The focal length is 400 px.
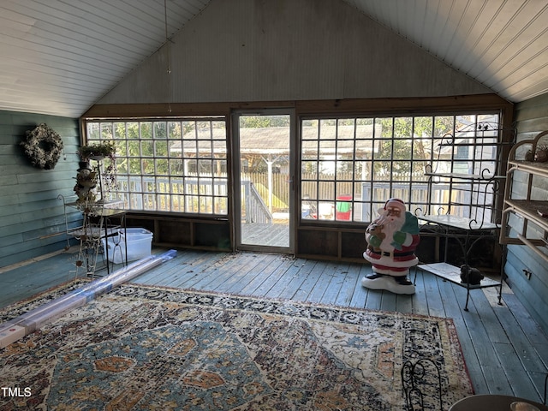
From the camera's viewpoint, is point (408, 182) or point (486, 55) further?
point (408, 182)

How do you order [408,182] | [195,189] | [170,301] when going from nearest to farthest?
[170,301] → [408,182] → [195,189]

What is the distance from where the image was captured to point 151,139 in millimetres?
5477

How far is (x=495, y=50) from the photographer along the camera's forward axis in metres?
2.70

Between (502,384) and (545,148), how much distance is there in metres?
1.42

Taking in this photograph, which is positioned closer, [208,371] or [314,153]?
[208,371]

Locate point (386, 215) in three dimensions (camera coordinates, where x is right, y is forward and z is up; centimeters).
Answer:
(108, 379, -9)

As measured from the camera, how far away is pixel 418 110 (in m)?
4.36

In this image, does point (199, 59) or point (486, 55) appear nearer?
point (486, 55)

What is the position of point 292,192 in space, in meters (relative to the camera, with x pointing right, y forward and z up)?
(0.23, 4.95, 0.17)

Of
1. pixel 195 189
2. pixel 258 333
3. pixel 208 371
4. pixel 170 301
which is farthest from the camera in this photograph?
pixel 195 189

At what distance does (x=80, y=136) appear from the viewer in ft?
18.4

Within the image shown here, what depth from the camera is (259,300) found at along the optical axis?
11.7ft

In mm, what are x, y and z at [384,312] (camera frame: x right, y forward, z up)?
(922, 3318, -893)

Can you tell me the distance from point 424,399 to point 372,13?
362cm

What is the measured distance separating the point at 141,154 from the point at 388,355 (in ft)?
14.1

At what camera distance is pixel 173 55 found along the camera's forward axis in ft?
16.6

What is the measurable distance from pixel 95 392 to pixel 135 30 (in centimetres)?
382

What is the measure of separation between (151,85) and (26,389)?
3.93 metres

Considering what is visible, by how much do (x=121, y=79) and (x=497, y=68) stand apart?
442 cm

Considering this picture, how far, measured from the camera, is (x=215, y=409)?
2.12m

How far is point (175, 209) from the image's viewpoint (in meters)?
5.55

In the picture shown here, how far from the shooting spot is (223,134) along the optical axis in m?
5.13
